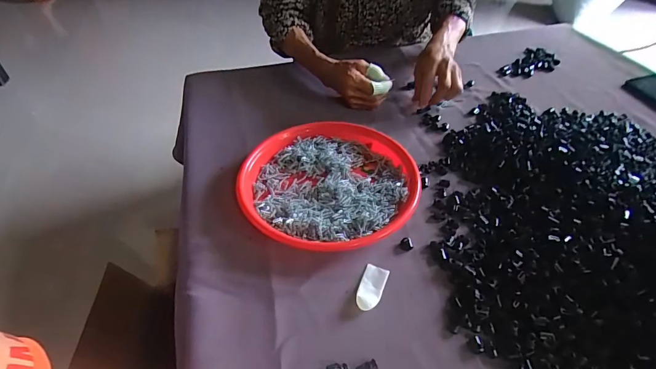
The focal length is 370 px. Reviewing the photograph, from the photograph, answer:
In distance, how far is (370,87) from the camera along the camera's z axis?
1.957 ft

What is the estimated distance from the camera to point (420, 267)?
43.0 centimetres

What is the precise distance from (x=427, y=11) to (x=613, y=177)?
46.9 centimetres

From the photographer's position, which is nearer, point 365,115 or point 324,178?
point 324,178

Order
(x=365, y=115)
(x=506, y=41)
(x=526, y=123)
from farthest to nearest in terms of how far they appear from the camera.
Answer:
(x=506, y=41)
(x=365, y=115)
(x=526, y=123)

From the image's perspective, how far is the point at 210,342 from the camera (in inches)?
14.59

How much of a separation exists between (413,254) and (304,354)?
170 mm

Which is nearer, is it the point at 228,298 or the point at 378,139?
the point at 228,298

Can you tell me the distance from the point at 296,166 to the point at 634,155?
1.531 ft

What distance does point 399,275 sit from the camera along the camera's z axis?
42.2 centimetres

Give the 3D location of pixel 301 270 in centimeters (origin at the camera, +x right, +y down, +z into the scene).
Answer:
(-3.0, 9.9, 42.6)

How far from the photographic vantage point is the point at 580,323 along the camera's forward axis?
14.07 inches

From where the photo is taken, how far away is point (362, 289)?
402 millimetres

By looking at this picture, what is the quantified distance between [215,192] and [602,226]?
46.3 centimetres

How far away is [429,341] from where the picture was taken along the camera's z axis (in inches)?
14.52

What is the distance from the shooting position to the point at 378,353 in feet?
1.179

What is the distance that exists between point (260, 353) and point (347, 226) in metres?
0.171

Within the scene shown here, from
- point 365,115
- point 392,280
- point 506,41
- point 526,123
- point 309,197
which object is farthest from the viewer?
point 506,41

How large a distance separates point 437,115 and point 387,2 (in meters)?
0.293

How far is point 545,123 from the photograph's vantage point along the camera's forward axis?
1.840 ft

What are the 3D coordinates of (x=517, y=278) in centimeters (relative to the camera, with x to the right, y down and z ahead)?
(19.6, 9.7, 38.5)

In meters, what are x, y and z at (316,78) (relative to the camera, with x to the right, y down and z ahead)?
(-0.021, -0.200, 0.701)

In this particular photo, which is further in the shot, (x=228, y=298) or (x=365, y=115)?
(x=365, y=115)
